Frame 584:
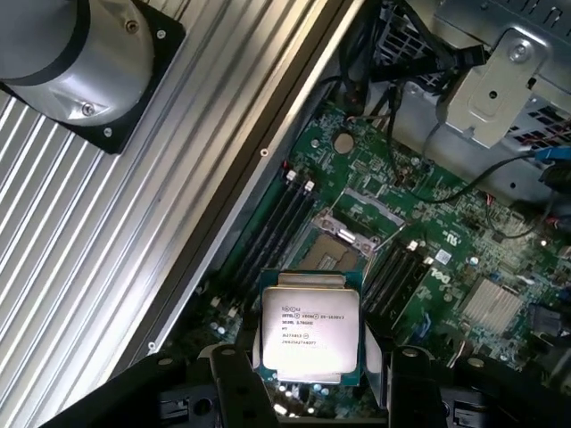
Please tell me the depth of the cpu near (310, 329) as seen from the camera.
Roughly 0.142 m.
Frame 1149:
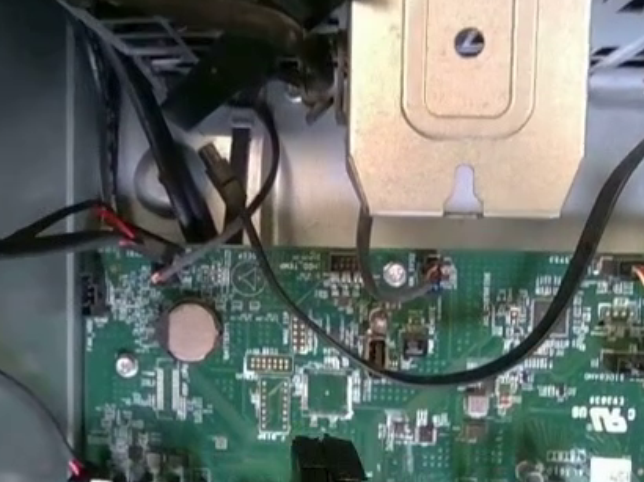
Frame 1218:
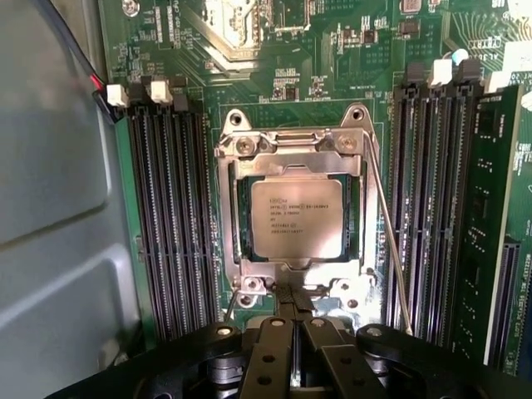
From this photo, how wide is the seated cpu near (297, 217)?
roughly 0.044 m
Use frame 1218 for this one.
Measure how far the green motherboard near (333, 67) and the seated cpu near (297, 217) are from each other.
They're about 0.070 m apart.
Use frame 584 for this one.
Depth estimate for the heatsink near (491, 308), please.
About 0.341 m from the camera.
